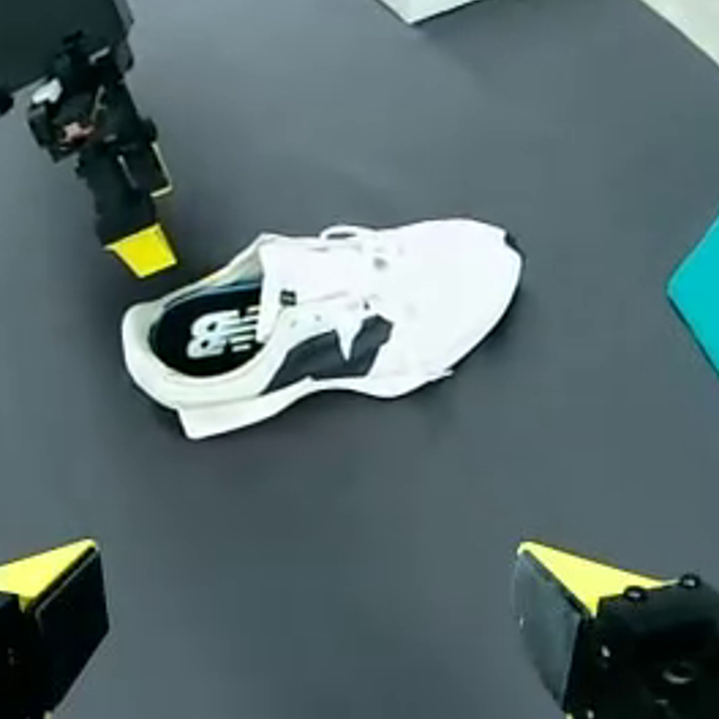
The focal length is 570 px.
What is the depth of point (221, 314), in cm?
39.0
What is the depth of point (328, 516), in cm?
40.0
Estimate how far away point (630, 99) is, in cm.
48.5
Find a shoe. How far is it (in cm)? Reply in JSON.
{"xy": [352, 309], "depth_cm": 36.8}
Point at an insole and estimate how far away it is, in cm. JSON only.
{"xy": [205, 336], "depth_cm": 39.0}
